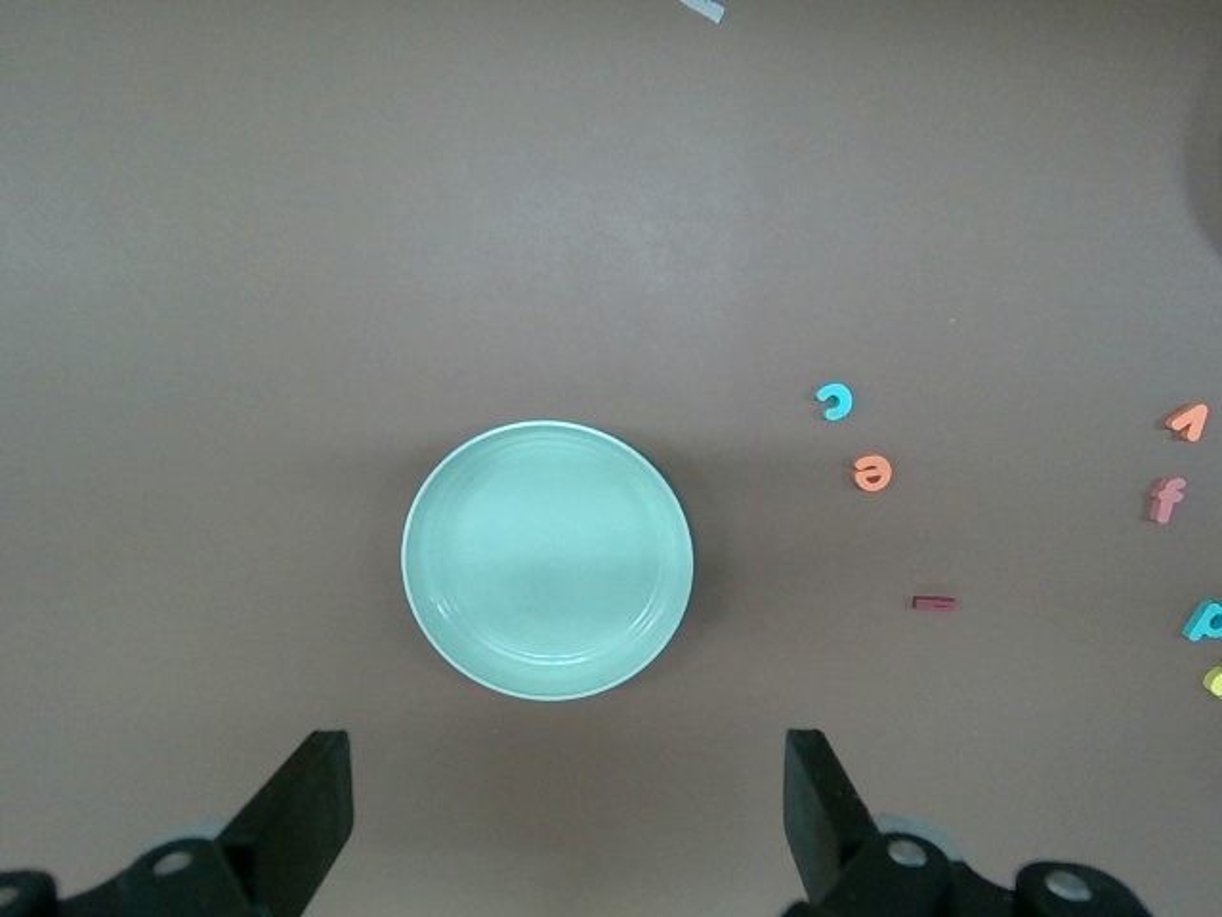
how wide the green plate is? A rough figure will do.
20 centimetres
